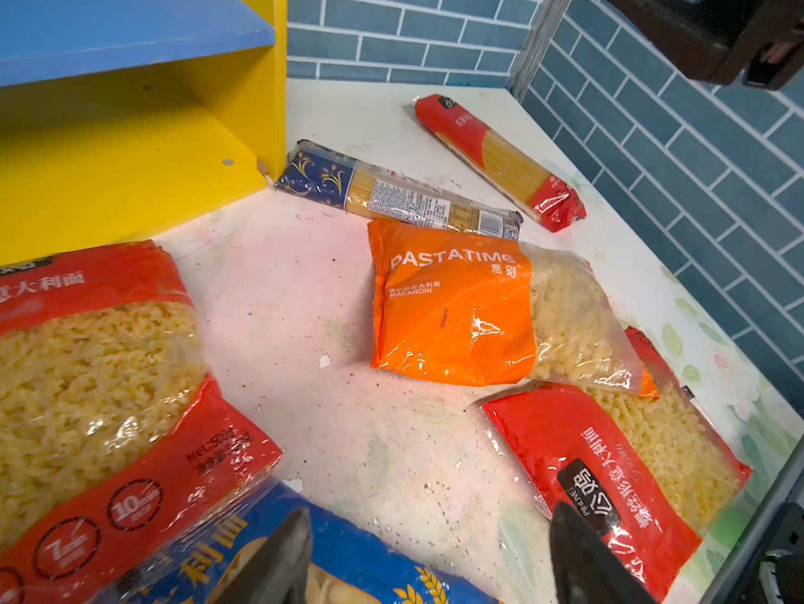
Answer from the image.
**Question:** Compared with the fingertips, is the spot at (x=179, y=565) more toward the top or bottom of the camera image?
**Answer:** Bottom

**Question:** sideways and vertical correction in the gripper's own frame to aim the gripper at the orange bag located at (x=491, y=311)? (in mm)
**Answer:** Right 62 mm / down 66 mm

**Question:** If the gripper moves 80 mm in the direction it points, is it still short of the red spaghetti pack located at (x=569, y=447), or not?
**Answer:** Yes

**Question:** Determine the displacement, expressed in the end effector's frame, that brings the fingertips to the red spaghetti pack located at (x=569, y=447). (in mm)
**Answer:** Right 120 mm / down 141 mm / forward 158 mm

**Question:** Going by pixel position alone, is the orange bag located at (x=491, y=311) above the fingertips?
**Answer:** Yes

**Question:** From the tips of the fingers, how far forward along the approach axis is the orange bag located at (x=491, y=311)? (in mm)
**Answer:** 239 mm

